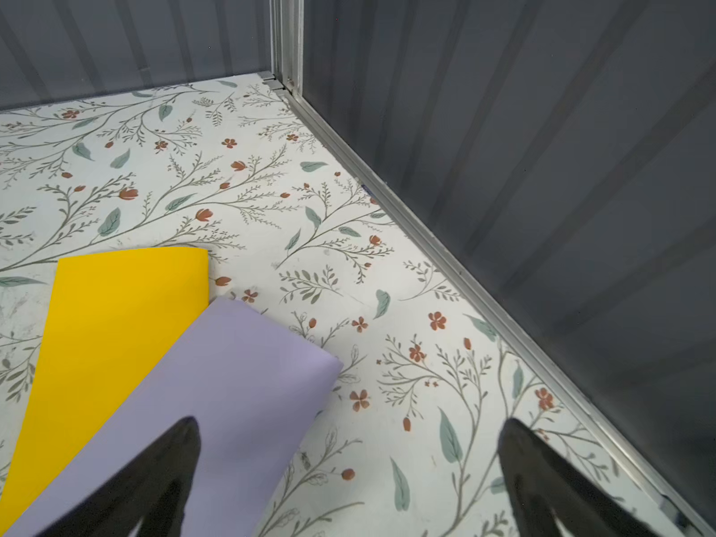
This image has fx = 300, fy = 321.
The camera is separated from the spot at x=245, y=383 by 18.9 centimetres.
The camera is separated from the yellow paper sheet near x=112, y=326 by 20.7 centimetres.
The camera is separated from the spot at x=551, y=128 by 23.5 centimetres.
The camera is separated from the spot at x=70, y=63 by 34.1 centimetres.
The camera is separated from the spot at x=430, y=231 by 37.8 centimetres.
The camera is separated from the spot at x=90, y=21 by 32.9 centimetres.
